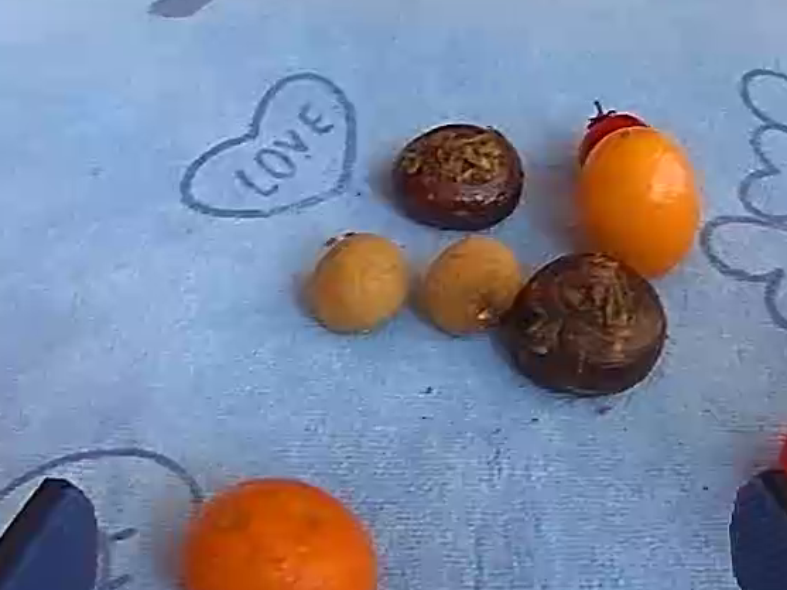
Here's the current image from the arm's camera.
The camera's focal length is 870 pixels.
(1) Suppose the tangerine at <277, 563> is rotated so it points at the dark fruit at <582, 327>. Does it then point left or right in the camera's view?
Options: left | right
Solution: right
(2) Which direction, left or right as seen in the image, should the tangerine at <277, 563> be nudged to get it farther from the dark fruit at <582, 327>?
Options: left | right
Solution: left
